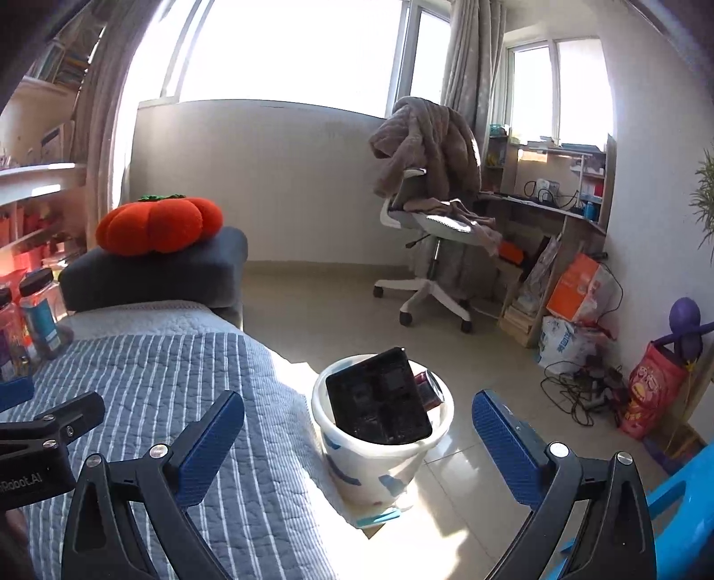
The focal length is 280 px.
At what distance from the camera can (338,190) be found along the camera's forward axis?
1519mm

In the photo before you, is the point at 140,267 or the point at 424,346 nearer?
the point at 140,267

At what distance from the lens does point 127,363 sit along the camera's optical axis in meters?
0.336

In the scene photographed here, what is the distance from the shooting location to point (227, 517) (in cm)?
18.8

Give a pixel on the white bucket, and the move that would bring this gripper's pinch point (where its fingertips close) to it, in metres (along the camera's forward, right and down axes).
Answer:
(383, 464), offset (0.152, 0.028, 0.136)

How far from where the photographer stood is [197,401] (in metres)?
0.316

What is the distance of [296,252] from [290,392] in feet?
4.384

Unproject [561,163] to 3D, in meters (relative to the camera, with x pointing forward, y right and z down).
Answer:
(1.146, 1.240, -0.916)

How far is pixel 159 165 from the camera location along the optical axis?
3.488ft

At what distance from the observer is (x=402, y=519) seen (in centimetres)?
43.7

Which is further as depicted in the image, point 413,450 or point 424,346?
point 424,346

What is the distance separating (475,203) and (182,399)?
1651 millimetres

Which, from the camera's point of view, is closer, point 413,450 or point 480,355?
point 413,450

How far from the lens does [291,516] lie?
0.207 meters

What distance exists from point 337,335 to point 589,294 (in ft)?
3.692

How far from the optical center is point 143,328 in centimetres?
41.8

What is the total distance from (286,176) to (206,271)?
107.1 centimetres

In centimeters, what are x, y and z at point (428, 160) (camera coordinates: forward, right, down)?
(117.5, 34.6, -75.2)
